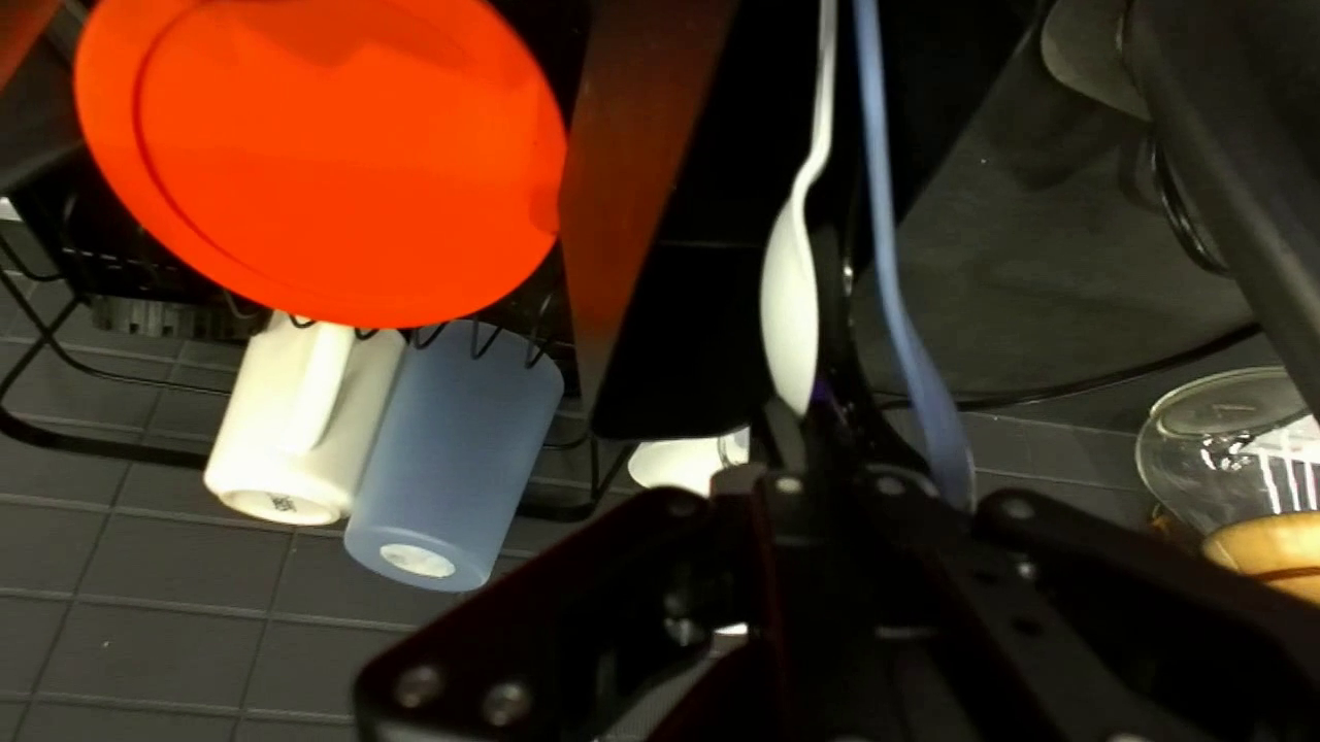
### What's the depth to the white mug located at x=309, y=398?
0.346 meters

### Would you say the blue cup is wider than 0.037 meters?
Yes

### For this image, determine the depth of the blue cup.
0.370 meters

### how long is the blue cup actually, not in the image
0.133 meters

